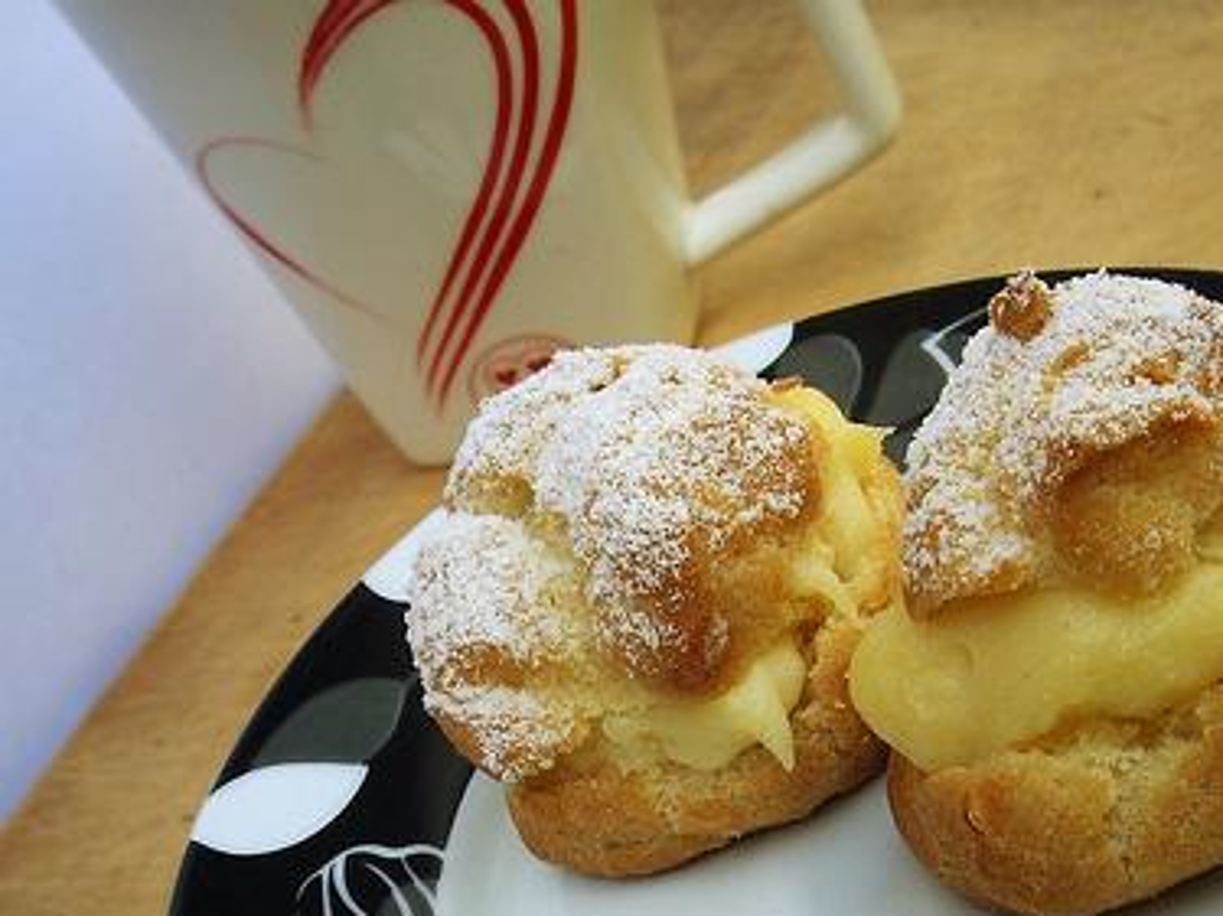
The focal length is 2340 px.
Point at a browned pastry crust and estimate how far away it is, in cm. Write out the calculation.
Position in the image: (637, 594)
Opposite edges: (631, 868), (650, 347)
Span in the image = √((650 − 631)² + (868 − 347)²) = 521 px
Real span ≈ 6.5 cm
Distance from the camera = focal length × real span ÷ span in the image = 2340 × 6.5 ÷ 521 = 29.2 cm
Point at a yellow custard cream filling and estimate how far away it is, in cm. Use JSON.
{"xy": [1103, 640], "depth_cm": 25.4}
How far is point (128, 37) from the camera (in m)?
0.318
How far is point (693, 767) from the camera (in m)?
0.290
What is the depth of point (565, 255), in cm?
35.8
